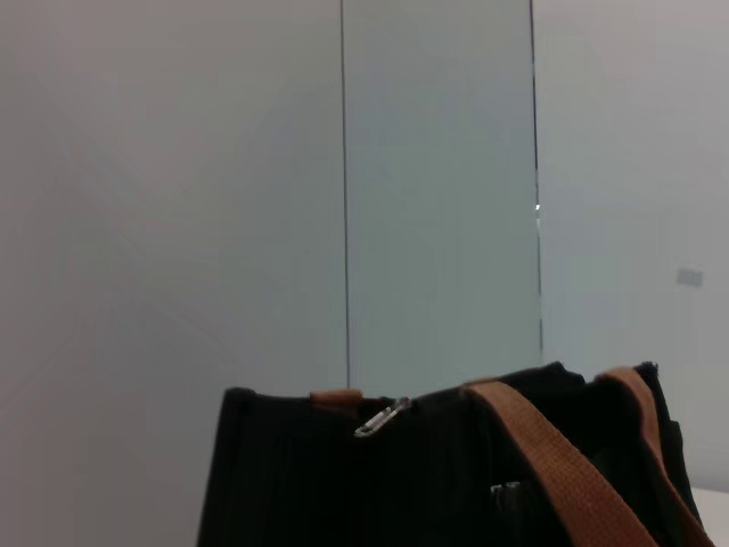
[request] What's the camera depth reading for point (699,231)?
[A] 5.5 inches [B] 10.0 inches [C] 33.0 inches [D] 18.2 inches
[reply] [C]
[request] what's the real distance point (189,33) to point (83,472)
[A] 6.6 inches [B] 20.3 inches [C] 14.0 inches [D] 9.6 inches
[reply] [C]
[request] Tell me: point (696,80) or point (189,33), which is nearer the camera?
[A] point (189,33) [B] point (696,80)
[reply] [A]
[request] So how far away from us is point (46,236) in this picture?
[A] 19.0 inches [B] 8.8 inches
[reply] [A]
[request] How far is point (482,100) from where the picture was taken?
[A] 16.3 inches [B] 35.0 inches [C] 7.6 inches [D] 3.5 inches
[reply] [B]
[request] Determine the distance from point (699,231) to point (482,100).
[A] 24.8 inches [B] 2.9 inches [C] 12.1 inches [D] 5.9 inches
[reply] [C]
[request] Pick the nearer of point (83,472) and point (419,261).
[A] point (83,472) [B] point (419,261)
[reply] [A]
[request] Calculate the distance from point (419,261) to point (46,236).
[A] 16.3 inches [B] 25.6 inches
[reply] [A]
